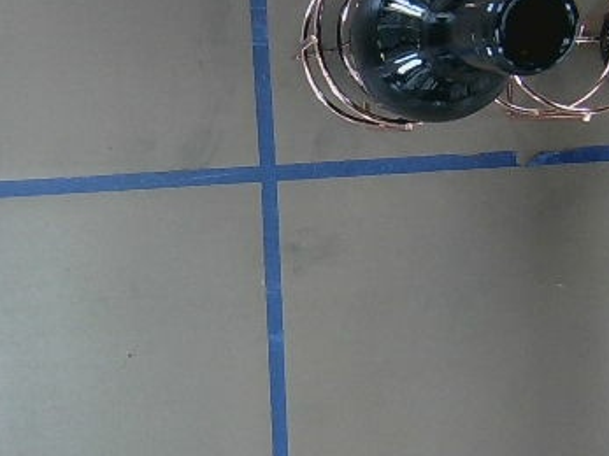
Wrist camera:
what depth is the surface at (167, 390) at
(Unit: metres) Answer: About 0.512 m from the camera.
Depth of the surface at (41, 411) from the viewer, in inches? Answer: Around 19.9 in.
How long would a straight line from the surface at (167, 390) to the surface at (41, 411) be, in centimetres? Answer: The distance is about 8.2 cm.
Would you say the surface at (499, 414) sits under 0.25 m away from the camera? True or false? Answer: False.
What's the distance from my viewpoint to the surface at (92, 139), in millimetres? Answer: It's about 490 mm away.
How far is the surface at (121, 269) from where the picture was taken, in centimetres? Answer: That's 50.0 cm.
